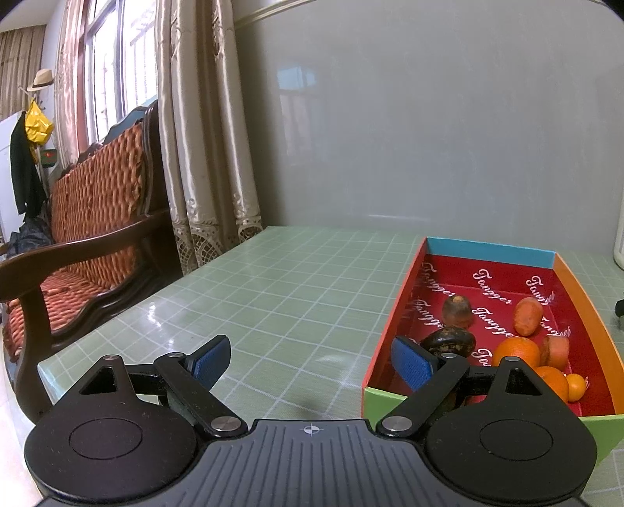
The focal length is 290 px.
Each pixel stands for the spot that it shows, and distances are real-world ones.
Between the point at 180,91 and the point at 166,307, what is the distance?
46.5cm

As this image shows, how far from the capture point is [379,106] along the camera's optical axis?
0.475m

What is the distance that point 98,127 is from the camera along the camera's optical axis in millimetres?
1291

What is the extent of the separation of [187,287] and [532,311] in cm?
41.3

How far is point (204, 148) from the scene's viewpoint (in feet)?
1.850

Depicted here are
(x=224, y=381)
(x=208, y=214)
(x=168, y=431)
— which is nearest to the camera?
(x=168, y=431)

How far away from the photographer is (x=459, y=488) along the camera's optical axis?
0.037 meters

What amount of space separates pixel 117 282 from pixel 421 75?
960 millimetres

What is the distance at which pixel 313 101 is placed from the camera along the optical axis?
0.532 meters

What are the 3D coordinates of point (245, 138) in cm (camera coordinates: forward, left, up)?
(58.3, 14.5, 28.6)

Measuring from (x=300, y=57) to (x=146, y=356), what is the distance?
0.611m

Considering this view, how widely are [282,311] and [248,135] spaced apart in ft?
1.488

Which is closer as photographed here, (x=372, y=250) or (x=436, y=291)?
(x=436, y=291)

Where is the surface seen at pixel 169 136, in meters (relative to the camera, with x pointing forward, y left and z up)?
(0.539, 0.311, 0.292)

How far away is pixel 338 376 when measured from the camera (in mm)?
213

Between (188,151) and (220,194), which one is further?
(220,194)

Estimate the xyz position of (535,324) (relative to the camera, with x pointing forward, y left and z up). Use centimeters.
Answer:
(20.4, -20.4, -5.0)

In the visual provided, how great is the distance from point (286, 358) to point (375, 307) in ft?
0.372

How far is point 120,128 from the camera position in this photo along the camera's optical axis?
2.489 ft

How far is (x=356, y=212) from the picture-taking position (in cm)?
58.4

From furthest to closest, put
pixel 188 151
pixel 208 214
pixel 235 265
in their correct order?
pixel 208 214
pixel 188 151
pixel 235 265

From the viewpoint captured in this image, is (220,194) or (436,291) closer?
(436,291)

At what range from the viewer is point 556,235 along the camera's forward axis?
0.389 meters
